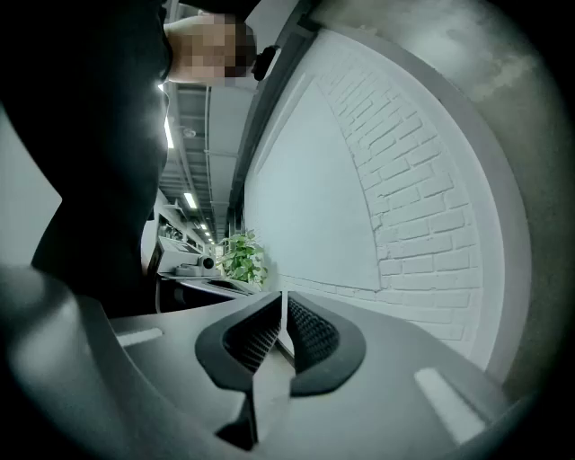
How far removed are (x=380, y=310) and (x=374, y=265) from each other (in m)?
0.202

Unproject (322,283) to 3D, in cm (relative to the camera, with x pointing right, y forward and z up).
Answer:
(21.6, 79.1, -33.3)

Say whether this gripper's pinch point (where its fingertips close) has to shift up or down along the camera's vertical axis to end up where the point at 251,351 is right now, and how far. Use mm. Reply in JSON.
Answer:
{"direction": "down", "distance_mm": 27}

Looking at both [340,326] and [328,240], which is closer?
[340,326]

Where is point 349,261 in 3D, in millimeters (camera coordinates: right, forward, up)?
(304, 632, -162)

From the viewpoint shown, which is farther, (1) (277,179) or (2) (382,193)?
(1) (277,179)

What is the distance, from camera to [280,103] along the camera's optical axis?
4.504 feet

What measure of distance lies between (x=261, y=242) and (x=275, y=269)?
527 mm

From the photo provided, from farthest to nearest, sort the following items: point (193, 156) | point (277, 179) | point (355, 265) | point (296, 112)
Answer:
point (193, 156)
point (277, 179)
point (296, 112)
point (355, 265)

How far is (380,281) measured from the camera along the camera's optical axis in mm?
483

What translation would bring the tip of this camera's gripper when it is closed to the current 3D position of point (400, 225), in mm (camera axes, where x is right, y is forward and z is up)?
(426, 315, 66)

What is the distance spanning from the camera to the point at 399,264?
1.379 feet

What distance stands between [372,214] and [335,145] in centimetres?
46.1

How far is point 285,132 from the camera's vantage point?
125.2 cm

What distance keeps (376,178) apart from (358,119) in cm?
34.8

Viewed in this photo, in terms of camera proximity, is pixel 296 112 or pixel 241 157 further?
pixel 241 157

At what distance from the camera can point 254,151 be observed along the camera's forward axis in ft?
7.744

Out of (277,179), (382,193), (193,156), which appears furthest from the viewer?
(193,156)

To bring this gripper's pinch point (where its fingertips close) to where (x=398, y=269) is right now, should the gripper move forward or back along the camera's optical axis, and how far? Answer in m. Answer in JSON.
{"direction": "forward", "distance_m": 0.316}

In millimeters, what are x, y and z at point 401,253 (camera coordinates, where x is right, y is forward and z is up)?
(422, 417, -91)

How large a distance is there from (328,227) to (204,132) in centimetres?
247.5

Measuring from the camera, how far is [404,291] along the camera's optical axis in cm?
39.0

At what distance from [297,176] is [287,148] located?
0.388 m

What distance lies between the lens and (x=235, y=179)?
9.881ft

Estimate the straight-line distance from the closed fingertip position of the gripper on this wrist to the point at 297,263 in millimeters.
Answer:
966

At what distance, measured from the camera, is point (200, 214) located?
4.150 meters

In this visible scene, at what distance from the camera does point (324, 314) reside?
0.076m
